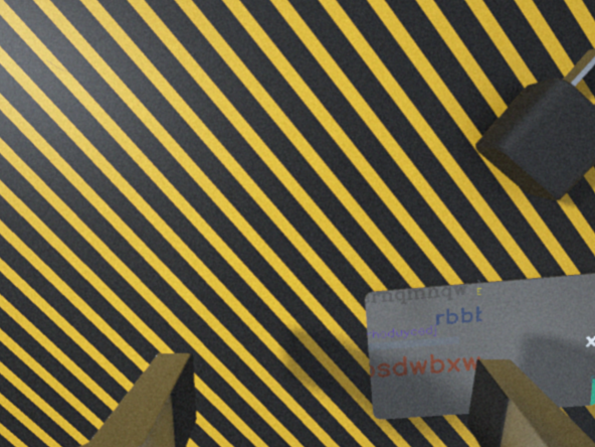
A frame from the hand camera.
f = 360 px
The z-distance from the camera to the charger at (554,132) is 96 millimeters.
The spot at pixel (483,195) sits 121 millimeters from the camera.
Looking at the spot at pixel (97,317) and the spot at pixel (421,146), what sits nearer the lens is the spot at pixel (421,146).
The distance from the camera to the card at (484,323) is 130 millimeters.
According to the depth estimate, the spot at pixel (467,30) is 109 millimeters from the camera.
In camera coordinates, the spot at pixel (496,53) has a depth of 110 millimeters.
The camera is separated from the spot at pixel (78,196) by 128 millimeters.
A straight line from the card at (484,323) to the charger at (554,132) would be 70 millimeters long.
